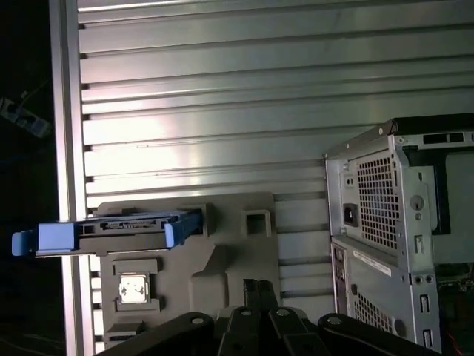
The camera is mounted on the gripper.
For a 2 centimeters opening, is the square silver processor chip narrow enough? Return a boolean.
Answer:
False
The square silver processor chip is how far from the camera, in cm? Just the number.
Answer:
34.3
